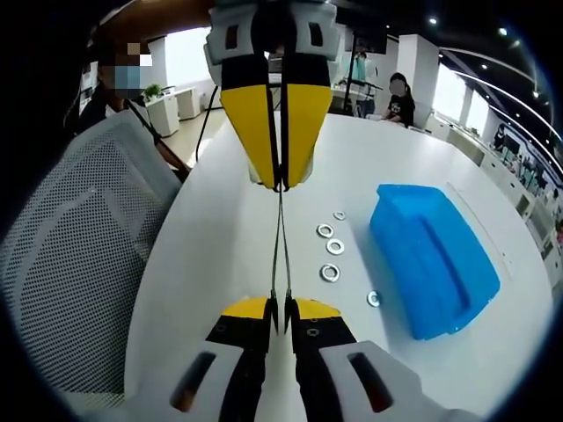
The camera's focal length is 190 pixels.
### What's the range from the camera to the spot at pixel (154, 119)? In millimetres, please.
2366 mm

### Determine whether the washers at (330, 273) or the spot at pixel (303, 134) is closer to the camera.
the spot at pixel (303, 134)

### How much distance separates the camera from the spot at pixel (135, 240)? In millimetres, please.
179 mm

### distance from camera to the spot at pixel (332, 293)? In millimetres, please.
151 mm

### What's the z-distance of the spot at pixel (413, 120) from the camera? In millimetres, please.
1611 mm

### depth from camera for the spot at pixel (259, 215)
In millimetres, please.
219 mm

### What's the depth to the spot at pixel (187, 210)? In millimetres, please.
221 mm

